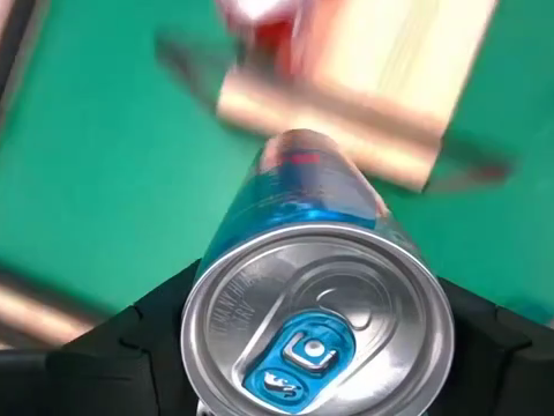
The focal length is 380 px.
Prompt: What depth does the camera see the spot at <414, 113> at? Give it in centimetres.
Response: Approximately 32.4 centimetres.

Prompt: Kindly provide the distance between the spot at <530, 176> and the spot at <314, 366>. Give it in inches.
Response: 15.2 inches

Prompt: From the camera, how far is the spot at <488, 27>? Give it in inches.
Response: The spot at <488, 27> sits about 14.7 inches away.

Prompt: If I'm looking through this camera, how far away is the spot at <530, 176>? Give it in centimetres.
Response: Depth: 37.0 centimetres.

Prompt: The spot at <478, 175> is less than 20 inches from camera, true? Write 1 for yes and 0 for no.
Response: 1

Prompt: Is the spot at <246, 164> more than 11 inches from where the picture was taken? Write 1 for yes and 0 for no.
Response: 1

